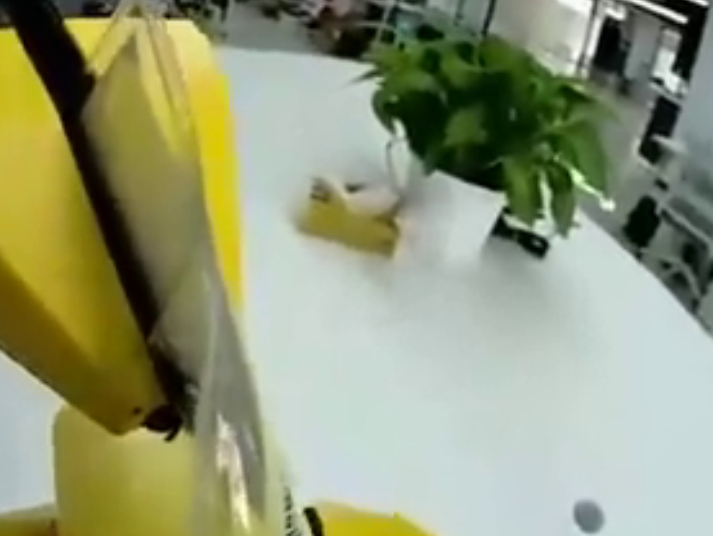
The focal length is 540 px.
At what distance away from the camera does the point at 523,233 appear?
91.2 centimetres

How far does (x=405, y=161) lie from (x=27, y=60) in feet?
2.44

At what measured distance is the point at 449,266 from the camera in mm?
782

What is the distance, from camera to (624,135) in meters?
4.76

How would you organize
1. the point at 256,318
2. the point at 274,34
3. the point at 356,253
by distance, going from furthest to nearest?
the point at 274,34
the point at 356,253
the point at 256,318

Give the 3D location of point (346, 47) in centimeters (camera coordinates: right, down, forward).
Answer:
(-0.6, -217.6, 513.9)

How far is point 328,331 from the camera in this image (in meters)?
0.58

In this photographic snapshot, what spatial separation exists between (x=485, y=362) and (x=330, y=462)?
253mm

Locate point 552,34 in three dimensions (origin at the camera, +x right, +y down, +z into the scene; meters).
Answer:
(2.360, -2.520, 5.473)

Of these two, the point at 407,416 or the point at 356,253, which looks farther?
the point at 356,253

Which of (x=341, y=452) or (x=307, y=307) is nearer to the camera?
(x=341, y=452)

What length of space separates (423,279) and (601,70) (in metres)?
5.78

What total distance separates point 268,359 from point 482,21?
603.9cm

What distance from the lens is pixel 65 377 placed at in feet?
0.14

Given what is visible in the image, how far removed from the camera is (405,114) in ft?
2.40

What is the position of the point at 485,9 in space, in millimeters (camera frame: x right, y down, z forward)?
(1616, -2823, 5540)

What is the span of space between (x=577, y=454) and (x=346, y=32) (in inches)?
207.98

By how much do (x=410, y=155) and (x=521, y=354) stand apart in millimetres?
306

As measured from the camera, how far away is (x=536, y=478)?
1.605 feet

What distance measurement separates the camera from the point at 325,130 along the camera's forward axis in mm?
1145

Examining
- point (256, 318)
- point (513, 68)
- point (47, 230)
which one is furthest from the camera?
point (513, 68)

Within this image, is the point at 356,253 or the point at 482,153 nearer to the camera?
the point at 482,153

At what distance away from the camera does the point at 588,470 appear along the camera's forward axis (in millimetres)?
517
